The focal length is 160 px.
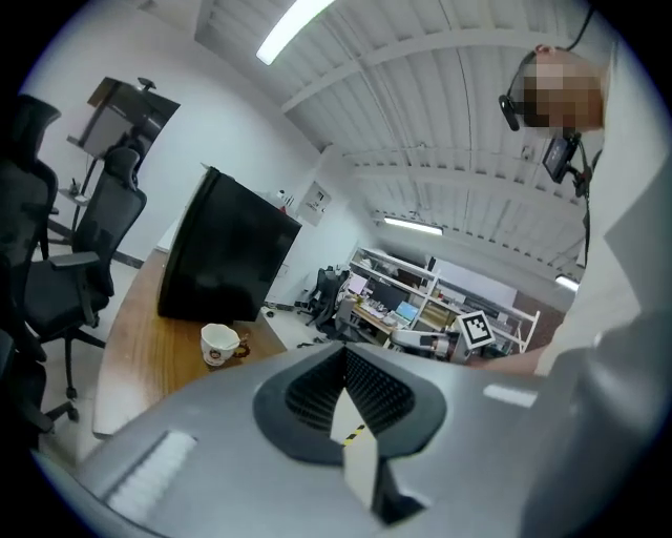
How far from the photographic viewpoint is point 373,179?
2563 millimetres

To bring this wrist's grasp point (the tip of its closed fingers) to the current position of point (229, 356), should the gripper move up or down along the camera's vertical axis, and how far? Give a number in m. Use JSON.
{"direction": "down", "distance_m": 0.186}

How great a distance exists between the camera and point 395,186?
8.724ft

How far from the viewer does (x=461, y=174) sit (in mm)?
1545

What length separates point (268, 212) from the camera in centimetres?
49.7

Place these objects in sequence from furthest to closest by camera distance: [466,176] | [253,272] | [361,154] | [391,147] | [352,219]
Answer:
[352,219] > [361,154] > [391,147] > [466,176] > [253,272]

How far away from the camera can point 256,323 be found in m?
0.658

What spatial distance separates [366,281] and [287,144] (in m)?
2.778

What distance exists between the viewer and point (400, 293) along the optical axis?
266.9cm

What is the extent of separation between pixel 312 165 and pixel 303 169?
0.621 ft

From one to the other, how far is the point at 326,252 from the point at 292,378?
9.925 ft

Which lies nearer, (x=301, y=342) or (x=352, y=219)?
(x=301, y=342)

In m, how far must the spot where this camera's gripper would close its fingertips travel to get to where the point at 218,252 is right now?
0.504

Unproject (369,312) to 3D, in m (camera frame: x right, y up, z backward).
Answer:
(0.462, -0.694, -2.351)

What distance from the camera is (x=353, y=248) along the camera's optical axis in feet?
12.249

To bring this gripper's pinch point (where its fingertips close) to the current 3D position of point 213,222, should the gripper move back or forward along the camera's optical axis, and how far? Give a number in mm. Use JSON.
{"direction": "forward", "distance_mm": 272}

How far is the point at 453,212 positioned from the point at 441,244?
3.325 feet

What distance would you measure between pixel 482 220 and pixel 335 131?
111.31 inches

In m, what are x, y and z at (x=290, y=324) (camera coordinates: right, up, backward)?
(-0.752, -0.883, -2.323)

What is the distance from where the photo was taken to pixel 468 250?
9.555 feet

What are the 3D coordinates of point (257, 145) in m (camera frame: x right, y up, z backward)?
(-1.062, 1.598, -1.643)

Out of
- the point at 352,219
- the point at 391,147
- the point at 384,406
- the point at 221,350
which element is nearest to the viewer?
the point at 384,406

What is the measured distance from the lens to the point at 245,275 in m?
0.519

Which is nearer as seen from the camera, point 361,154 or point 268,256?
point 268,256

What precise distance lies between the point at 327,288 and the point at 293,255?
792 millimetres

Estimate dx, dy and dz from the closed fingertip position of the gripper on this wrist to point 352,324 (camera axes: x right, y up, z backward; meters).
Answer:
(0.140, -0.577, -1.583)

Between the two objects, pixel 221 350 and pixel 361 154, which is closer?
pixel 221 350
